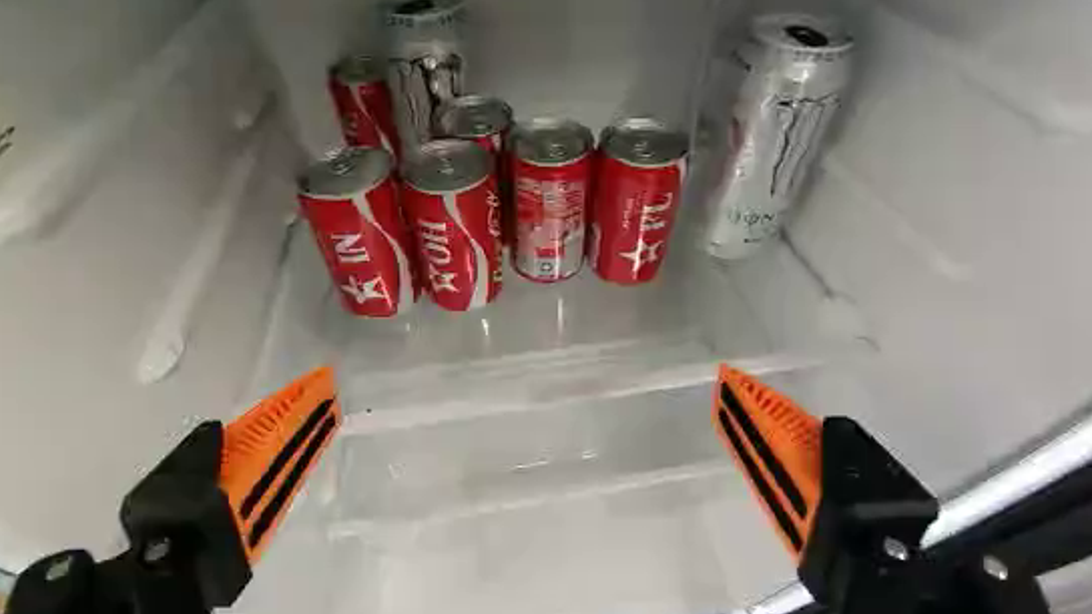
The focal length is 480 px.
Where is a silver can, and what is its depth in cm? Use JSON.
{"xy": [793, 59], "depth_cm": 25.8}
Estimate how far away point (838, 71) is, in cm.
25.9
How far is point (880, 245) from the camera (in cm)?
28.5
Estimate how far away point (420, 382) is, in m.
0.503
